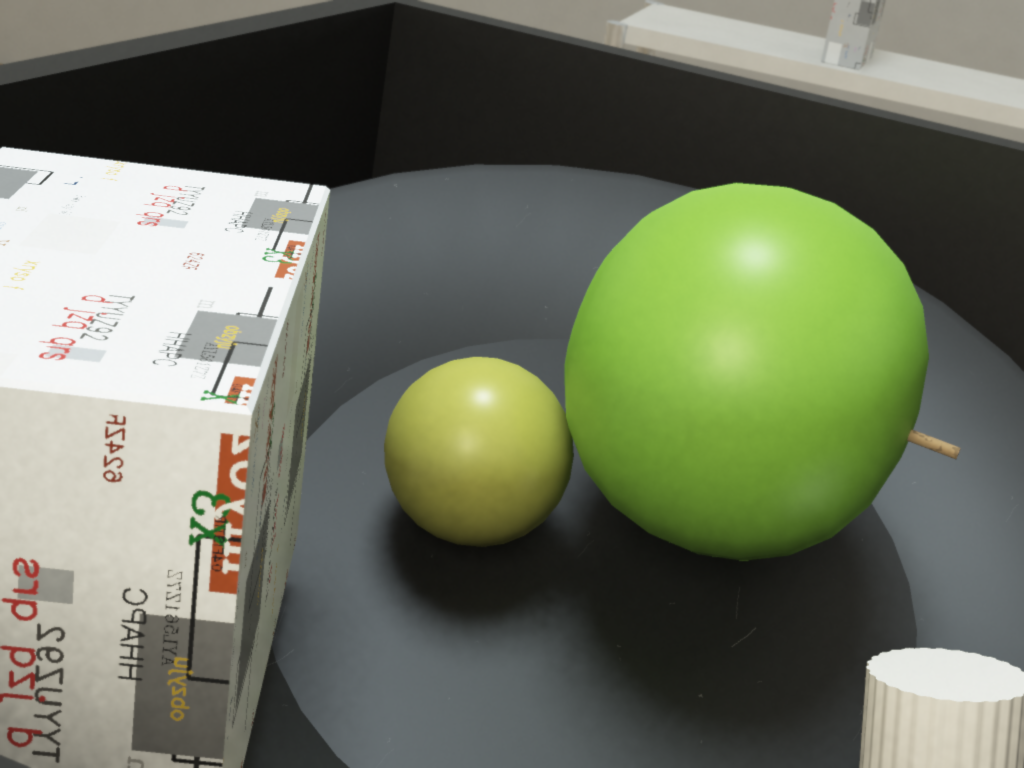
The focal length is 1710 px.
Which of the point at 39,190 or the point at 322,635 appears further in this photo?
the point at 322,635

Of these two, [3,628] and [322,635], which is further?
[322,635]

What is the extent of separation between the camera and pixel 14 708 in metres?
0.23

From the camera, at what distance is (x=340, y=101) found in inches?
20.13

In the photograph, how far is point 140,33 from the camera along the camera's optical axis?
4.35 meters

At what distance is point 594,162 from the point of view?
0.52m

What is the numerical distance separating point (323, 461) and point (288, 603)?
0.129 ft

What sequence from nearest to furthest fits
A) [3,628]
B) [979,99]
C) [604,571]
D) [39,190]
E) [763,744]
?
[3,628]
[39,190]
[763,744]
[604,571]
[979,99]

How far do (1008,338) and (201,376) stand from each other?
12.52 inches

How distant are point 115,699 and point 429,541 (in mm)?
143

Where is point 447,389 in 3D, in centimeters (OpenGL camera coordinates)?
(-1.3, -0.1, -34.7)

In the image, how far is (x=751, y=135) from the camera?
496mm

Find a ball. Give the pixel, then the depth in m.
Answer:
(478, 451), 0.341 m

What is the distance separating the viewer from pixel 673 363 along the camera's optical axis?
0.32 m

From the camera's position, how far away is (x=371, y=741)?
0.33 m

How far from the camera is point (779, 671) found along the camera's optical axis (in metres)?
0.36

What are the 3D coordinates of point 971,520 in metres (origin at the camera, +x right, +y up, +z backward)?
(0.103, -0.031, -0.385)

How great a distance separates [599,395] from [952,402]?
0.379ft
